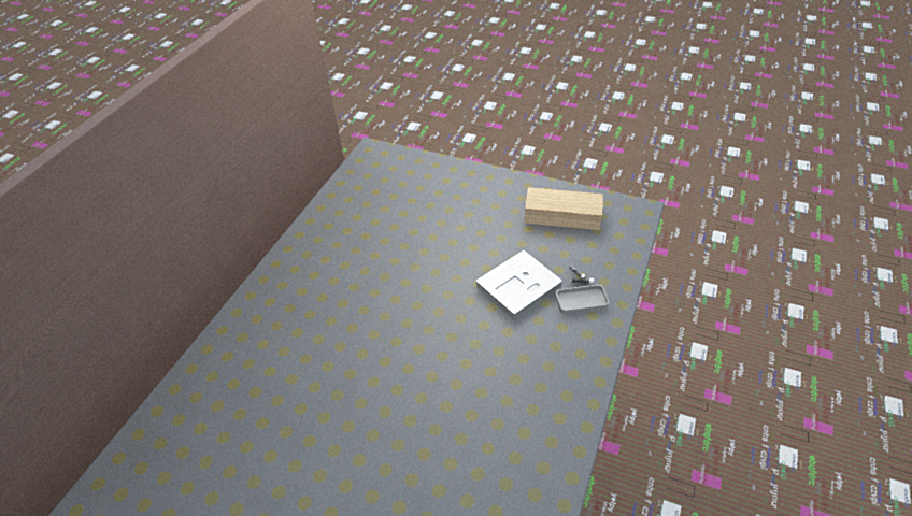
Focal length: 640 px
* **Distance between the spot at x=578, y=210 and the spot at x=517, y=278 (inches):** 7.1 inches
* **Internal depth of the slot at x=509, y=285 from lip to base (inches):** 0.2 inches
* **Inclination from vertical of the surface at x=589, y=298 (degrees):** 90°
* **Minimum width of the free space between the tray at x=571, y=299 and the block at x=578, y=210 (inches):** 5.5 inches
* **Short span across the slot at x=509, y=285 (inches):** 0.9 inches
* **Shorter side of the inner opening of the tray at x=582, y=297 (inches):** 1.6 inches
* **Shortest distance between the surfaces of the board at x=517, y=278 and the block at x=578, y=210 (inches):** 3.4 inches
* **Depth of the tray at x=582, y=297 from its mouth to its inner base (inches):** 0.4 inches
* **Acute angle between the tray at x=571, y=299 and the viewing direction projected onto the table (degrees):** 85°
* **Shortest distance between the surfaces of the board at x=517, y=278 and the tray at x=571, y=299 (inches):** 0.2 inches
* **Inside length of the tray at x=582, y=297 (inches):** 2.9 inches
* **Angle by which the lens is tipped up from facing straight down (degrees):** 44°
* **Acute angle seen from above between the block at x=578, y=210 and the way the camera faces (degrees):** 77°
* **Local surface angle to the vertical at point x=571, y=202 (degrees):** 90°
